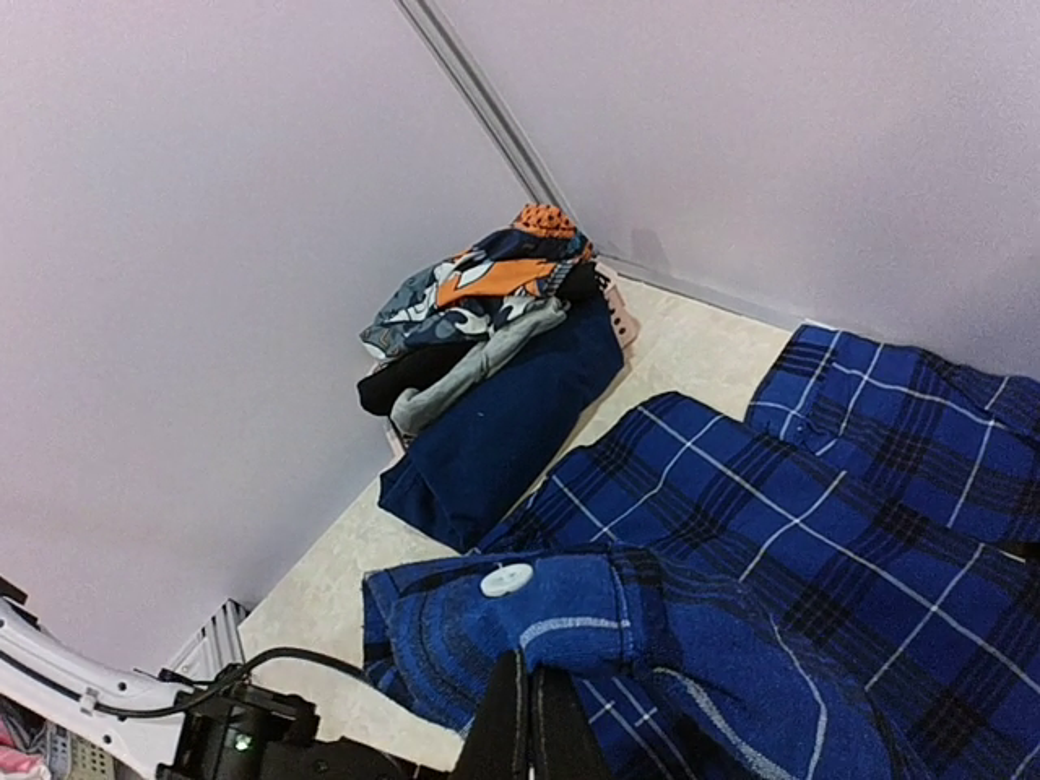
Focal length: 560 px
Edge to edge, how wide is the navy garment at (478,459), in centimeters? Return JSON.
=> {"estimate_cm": 10.3}
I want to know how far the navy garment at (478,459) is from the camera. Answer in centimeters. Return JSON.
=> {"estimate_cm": 52.5}
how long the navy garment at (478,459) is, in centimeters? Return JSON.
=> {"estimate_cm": 28.5}
